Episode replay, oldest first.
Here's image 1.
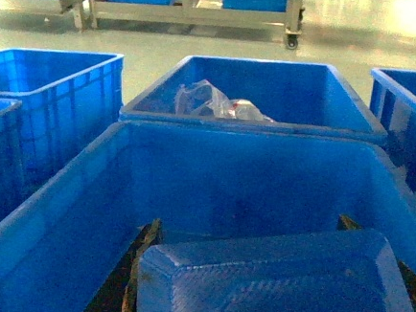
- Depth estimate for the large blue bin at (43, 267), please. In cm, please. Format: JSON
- {"answer_cm": 31.4}
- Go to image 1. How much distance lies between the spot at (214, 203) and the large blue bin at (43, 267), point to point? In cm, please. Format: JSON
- {"answer_cm": 24.5}
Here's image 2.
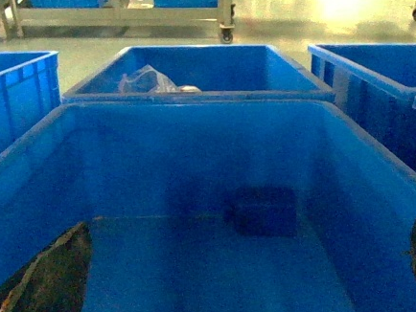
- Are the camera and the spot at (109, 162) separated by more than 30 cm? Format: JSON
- {"answer": true}
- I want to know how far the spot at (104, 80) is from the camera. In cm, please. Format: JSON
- {"answer_cm": 64.6}
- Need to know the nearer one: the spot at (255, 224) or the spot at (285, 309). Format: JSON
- {"answer": "spot at (285, 309)"}
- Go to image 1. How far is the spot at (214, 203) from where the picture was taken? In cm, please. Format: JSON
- {"answer_cm": 51.2}
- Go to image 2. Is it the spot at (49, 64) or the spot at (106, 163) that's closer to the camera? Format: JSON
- {"answer": "spot at (106, 163)"}
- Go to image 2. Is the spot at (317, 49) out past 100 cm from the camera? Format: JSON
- {"answer": false}
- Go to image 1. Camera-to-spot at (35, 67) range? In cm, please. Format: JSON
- {"answer_cm": 98.6}
